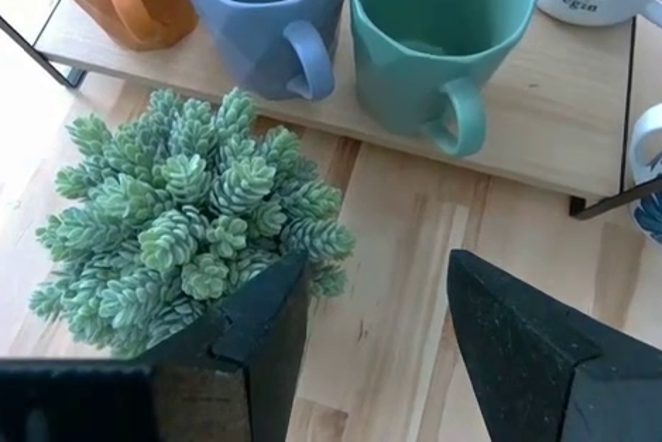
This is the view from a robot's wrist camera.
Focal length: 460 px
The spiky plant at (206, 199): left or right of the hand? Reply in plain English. Relative to my fingers, the spiky plant at (206, 199) is on my left.
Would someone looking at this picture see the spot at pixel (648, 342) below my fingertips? Yes.
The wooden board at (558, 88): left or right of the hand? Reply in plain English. Relative to my fingers, the wooden board at (558, 88) is on my right.
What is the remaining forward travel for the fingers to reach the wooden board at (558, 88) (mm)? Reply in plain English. For the fingertips to be even with the wooden board at (558, 88), the arm must advance 217 mm.
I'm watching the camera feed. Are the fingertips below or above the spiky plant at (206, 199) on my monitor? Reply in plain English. In the picture, the fingertips are below the spiky plant at (206, 199).
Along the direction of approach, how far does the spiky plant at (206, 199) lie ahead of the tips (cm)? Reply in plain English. In the gripper's forward direction, the gap from the tips to the spiky plant at (206, 199) measures 8.5 cm.
